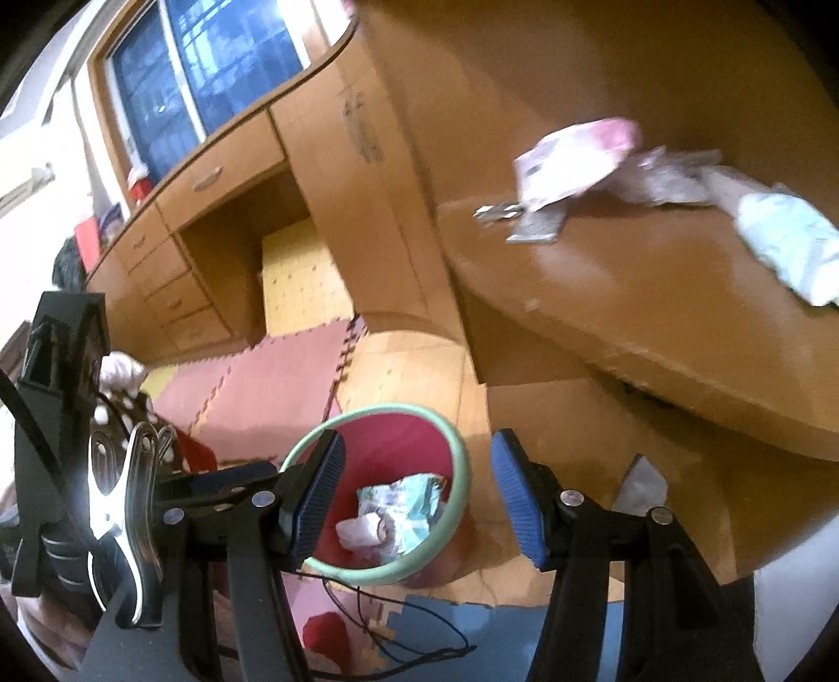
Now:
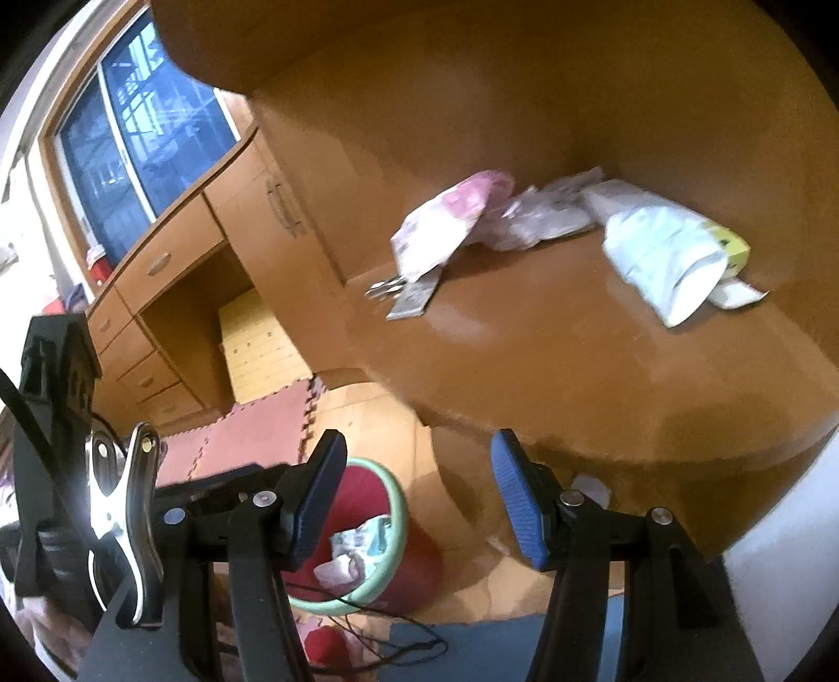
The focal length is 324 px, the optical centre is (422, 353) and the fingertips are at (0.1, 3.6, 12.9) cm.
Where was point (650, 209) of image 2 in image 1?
[787, 197]
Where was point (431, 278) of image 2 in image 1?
[556, 210]
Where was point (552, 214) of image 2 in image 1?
[680, 179]
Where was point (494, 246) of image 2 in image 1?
[620, 195]
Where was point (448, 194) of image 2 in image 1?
[592, 126]
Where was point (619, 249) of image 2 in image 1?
[755, 227]
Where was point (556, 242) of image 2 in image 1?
[681, 208]
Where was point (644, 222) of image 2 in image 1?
[782, 207]
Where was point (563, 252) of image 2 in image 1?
[689, 219]
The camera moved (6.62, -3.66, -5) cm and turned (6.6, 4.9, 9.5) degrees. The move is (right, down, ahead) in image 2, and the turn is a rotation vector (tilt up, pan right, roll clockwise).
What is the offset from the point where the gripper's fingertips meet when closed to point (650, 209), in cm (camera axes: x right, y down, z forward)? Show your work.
In image 1: (787, 197)
Lens distortion: too large to triangulate
Estimated depth ≈ 17.2 cm
Right of the camera ≈ 16.4 cm
Down from the camera ≈ -10.3 cm
Offset = (right, down, depth) - fingertips = (16.4, -10.3, 17.2) - (0.1, 3.6, 12.9) = (16.3, -13.9, 4.3) cm
If I closed now, would that point be between the fingertips? no
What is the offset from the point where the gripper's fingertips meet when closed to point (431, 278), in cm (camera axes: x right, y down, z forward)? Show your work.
In image 1: (556, 210)
Lens distortion: too large to triangulate
Estimated depth ≈ 32.4 cm
Right of the camera = (x - centre x) · depth / focal length = (431 - 422) · 32.4 / 324 = 0.9 cm
Down from the camera = (y - centre y) · depth / focal length = (278 - 353) · 32.4 / 324 = -7.5 cm
Offset = (right, down, depth) - fingertips = (0.9, -7.5, 32.4) - (0.1, 3.6, 12.9) = (0.8, -11.1, 19.5) cm
If I closed now, would that point be between the fingertips? no
